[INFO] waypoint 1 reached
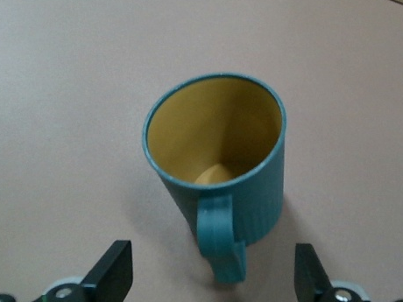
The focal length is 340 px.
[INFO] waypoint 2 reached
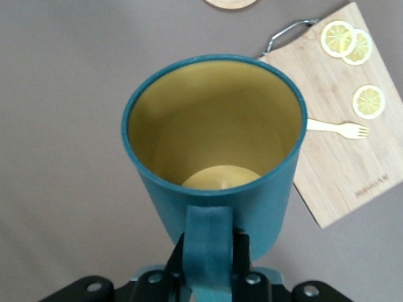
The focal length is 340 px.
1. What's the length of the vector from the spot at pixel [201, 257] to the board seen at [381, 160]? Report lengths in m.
0.569 m.
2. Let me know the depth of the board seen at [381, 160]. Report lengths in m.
0.593 m.
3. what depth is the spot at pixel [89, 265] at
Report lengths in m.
0.647 m.
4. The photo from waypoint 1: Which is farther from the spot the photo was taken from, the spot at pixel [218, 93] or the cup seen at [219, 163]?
The cup seen at [219, 163].
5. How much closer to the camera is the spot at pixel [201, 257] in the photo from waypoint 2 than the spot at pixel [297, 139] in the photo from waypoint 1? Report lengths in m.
0.159 m.
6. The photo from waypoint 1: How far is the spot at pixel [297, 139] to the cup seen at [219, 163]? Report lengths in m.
0.072 m.
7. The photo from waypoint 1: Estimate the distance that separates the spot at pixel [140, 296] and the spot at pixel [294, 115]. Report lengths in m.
0.194 m.
